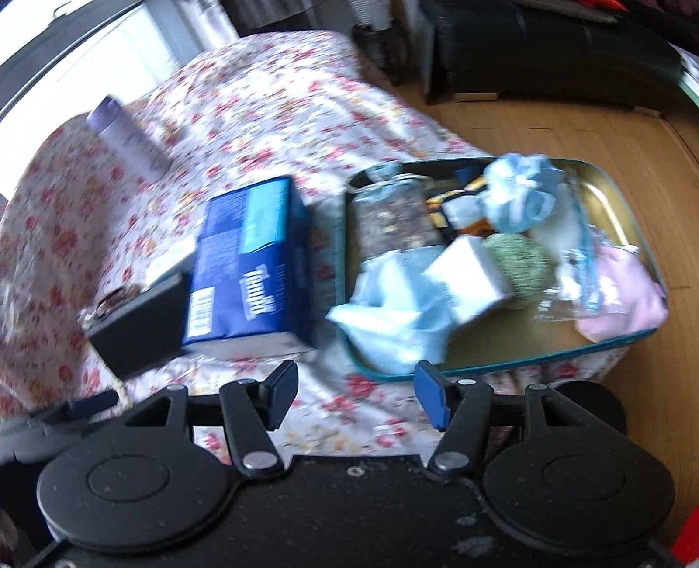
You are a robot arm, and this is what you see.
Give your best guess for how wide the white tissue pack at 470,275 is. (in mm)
40 millimetres
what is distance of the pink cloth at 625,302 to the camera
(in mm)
194 millimetres
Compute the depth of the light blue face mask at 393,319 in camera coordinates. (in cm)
21.3 centimetres
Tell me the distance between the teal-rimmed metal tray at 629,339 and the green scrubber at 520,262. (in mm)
122 millimetres
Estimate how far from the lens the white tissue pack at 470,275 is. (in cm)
21.4 centimetres
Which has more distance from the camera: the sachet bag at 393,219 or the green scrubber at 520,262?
The sachet bag
